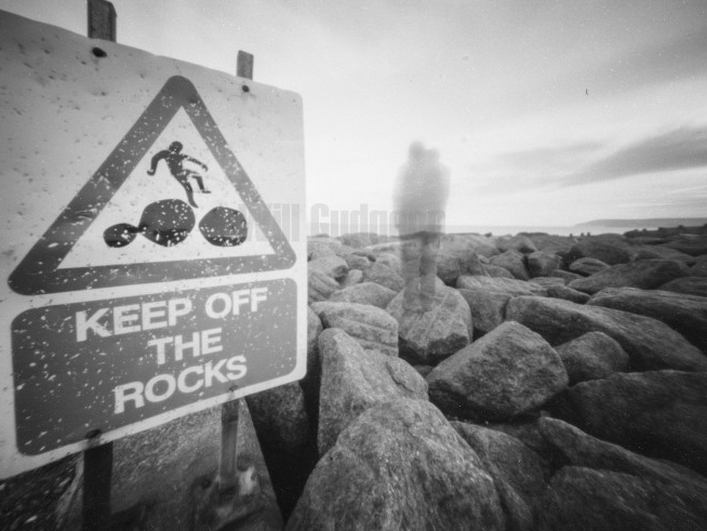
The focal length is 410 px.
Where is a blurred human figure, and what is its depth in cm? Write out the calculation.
Location: (421, 220)
Opposite edges: (419, 308), (422, 143)
Size in the image = √((422 - 419)² + (308 - 143)²) = 165 px
Actual size ≈ 168.0 cm
Depth = focal length · actual size / size in the image = 410 · 168.0 / 165 = 417.5 cm
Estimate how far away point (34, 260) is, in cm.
113.7
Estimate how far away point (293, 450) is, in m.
2.011
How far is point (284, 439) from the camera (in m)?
2.016
